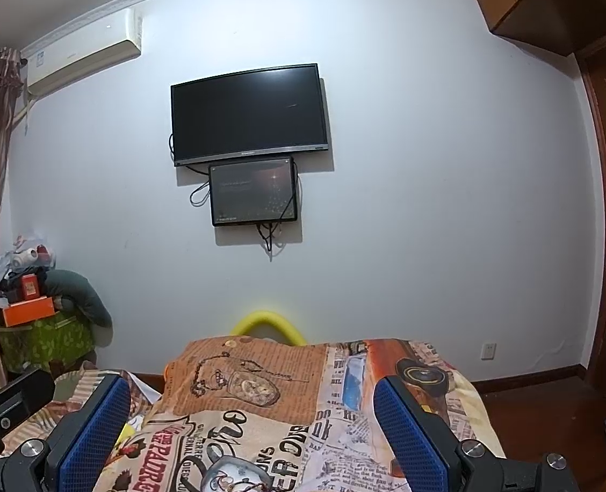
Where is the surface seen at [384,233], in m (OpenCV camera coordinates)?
(0.385, -0.062, 1.530)

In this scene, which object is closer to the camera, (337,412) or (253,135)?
(337,412)

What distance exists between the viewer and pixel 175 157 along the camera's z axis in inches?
57.81

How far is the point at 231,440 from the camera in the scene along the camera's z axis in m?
0.490

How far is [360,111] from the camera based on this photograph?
1.489 meters

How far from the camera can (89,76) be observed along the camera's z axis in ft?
5.002

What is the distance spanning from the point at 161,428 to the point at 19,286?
1.239m

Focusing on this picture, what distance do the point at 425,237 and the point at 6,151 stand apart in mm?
2628

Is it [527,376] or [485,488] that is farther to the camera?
[527,376]

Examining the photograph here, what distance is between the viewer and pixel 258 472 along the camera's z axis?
1.311 feet

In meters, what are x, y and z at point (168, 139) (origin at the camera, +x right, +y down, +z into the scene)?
(-0.658, -0.559, 1.535)

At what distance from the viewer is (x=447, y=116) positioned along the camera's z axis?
1470 mm

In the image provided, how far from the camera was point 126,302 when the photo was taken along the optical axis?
1.605 m

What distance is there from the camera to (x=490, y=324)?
1.543 metres

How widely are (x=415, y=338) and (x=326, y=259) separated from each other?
60.4cm

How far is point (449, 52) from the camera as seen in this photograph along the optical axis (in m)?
1.435

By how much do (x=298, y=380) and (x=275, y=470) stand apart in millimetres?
395

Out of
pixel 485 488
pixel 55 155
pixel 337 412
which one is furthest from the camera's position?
pixel 55 155

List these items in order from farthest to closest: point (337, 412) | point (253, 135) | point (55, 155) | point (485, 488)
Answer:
1. point (55, 155)
2. point (253, 135)
3. point (337, 412)
4. point (485, 488)

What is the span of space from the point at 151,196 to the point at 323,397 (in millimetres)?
1314

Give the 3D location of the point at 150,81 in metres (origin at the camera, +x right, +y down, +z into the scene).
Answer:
(-0.778, -0.928, 1.516)

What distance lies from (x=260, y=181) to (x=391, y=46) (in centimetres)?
100.4

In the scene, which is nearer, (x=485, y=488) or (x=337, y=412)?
(x=485, y=488)
